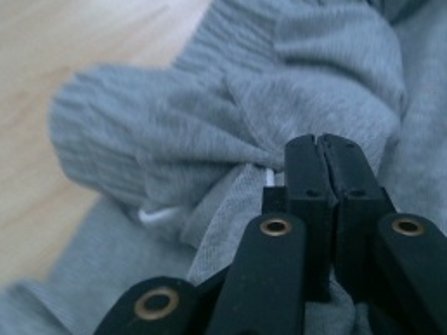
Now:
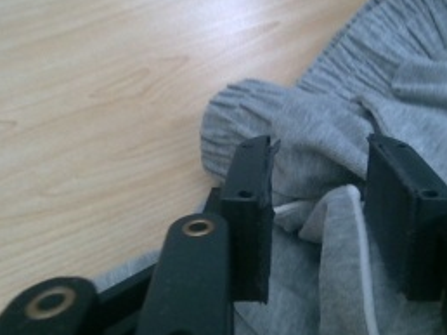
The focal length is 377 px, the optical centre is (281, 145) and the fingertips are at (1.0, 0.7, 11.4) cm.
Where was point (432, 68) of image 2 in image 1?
[310, 19]
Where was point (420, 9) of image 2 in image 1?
out of view
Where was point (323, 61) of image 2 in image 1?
[198, 32]
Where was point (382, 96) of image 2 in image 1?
[264, 61]
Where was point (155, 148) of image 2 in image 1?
[32, 174]
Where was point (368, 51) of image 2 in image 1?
[243, 10]
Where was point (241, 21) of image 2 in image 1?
[129, 12]
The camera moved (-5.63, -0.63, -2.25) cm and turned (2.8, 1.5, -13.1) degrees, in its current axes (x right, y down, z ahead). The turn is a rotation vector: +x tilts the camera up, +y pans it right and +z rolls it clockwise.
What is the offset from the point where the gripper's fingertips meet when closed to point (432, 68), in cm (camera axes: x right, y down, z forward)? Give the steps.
In image 1: (310, 19)
Lens distortion: small
With the camera's turn undone = (310, 19) rotated by (-2.8, -1.5, 13.1) degrees = (325, 48)
Parallax in x = 325 - 432 = -107 px
Pixels from centre = 325 - 281 = 44 px
Depth = (focal length * move right - pixels from centre * move ahead) / parallax = (377 * (-5.63) - 44 * (-2.25)) / (-107) = (-2122.51 - (-99)) / (-107) = -2023.51 / (-107) = 18.9 cm
Right of the camera = (x - centre x) * depth / focal length = (432 - 281) * 18.9 / 377 = 7.6 cm
Down from the camera = (y - centre y) * depth / focal length = (68 - 145) * 18.9 / 377 = -3.9 cm
Offset = (right, down, depth) - fingertips = (7.6, -3.9, 18.9) - (1.0, 0.7, 11.4) = (6.6, -4.6, 7.5) cm
If I closed now, would that point be between the fingertips? no
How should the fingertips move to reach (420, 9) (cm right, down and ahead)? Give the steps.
In image 1: out of view, so can't triangulate
Estimated depth ≈ 20.1 cm
Right of the camera = (x - centre x) * depth / focal length = (420 - 281) * 20.1 / 377 = 7.4 cm
Down from the camera = (y - centre y) * depth / focal length = (9 - 145) * 20.1 / 377 = -7.3 cm
Offset = (right, down, depth) - fingertips = (7.4, -7.3, 20.1) - (1.0, 0.7, 11.4) = (6.4, -8.0, 8.7) cm
If I closed now, would that point be between the fingertips? no
